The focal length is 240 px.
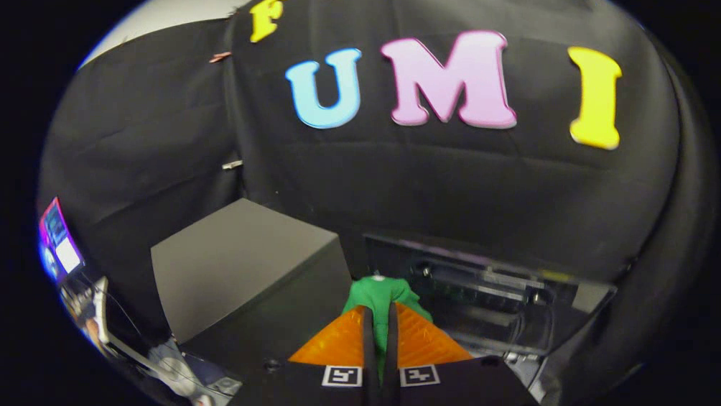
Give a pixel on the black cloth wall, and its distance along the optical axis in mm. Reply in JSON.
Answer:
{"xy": [456, 182], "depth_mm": 634}

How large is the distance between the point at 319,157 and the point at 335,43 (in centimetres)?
49.6

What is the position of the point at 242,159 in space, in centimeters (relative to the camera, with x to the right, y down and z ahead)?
(-65.0, -26.8, 115.7)

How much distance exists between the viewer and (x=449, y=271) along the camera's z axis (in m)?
0.267

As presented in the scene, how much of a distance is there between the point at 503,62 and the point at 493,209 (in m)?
0.470

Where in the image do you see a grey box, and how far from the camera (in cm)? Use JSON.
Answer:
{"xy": [240, 261], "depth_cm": 31.5}

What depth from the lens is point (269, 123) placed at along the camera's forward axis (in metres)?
0.966

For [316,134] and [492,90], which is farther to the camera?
[316,134]

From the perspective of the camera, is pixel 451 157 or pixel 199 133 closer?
pixel 451 157

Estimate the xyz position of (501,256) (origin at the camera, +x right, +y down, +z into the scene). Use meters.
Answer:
(0.454, 0.199, 0.648)

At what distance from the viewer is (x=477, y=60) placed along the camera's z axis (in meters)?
0.425

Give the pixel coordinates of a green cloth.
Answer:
(380,293)

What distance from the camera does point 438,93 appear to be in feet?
1.753

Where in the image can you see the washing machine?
[492, 304]

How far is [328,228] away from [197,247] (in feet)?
2.390

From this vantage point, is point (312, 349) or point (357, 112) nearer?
point (312, 349)

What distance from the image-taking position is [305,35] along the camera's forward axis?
0.643 m

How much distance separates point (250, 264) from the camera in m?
0.309

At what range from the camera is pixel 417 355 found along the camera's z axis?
0.078 m

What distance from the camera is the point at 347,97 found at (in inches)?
27.48

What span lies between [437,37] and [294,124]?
2.138 ft
